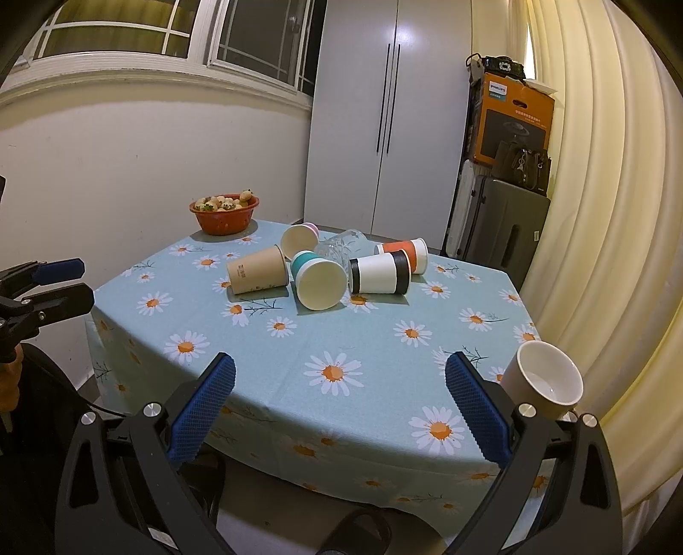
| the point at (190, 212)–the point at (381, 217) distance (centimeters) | 123 |
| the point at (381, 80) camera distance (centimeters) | 128 |
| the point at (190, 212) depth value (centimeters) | 87 |
